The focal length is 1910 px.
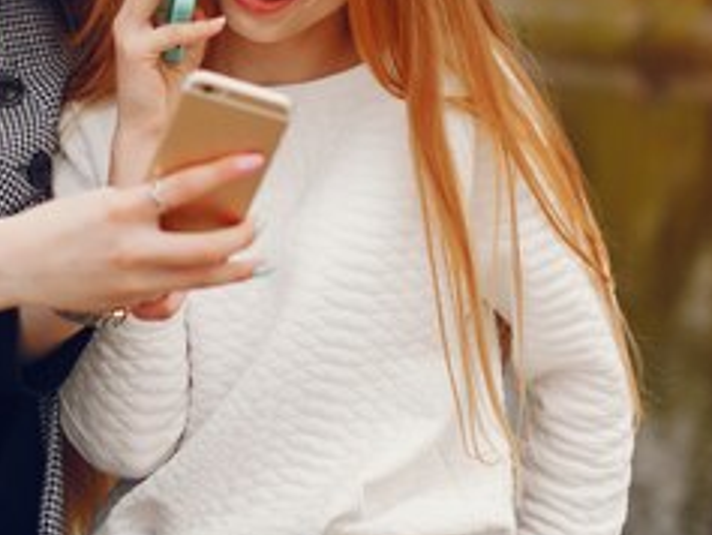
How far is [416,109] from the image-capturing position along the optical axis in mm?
1376

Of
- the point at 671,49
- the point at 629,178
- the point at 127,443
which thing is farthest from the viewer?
the point at 671,49

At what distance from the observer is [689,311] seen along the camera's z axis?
38.9 feet

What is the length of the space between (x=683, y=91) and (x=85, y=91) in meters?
18.7

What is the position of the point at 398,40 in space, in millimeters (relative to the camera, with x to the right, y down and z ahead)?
(30, -164, 1379)

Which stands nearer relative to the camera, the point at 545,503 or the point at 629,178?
the point at 545,503

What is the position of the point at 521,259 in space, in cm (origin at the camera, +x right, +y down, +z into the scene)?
(12, -1, 140)

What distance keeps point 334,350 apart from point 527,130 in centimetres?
21

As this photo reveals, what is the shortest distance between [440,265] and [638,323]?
1007cm

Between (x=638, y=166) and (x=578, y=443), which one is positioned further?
(x=638, y=166)

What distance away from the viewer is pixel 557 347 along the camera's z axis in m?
1.42

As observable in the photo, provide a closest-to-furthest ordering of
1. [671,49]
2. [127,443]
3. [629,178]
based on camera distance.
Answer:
[127,443], [629,178], [671,49]

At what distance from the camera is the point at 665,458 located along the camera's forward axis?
9184 millimetres

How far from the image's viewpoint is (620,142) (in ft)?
55.7

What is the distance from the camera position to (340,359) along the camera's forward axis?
4.49ft

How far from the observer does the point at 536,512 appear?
1.46 m

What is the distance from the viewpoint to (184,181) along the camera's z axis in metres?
1.04

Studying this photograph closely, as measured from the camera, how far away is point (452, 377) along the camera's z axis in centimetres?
139

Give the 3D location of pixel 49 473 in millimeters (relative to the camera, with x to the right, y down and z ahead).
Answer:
(-219, 147, 1357)

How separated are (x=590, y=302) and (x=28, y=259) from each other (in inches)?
19.3

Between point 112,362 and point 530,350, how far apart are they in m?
0.31

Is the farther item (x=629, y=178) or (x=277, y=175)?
(x=629, y=178)

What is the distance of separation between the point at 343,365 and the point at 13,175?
0.27 m
